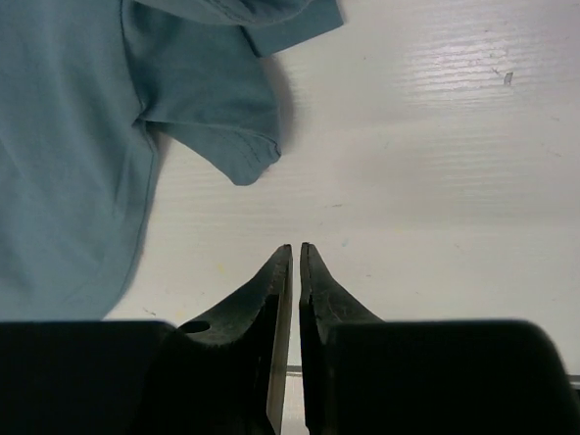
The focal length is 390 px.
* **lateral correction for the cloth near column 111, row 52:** 3.2 inches left.
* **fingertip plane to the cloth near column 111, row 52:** 3.1 inches.
